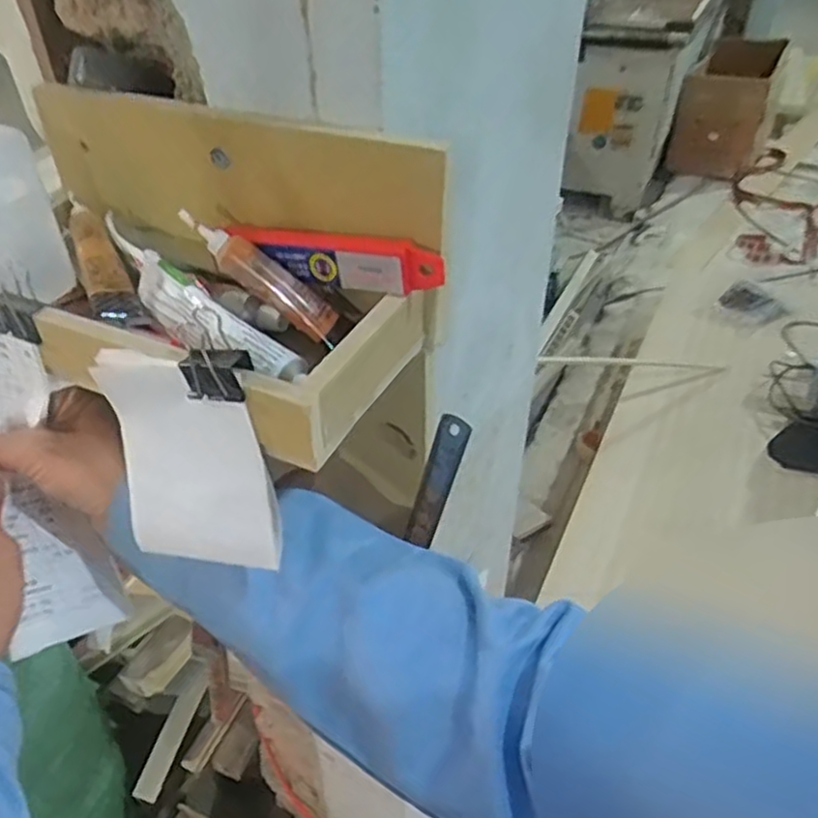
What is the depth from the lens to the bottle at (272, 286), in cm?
37.2
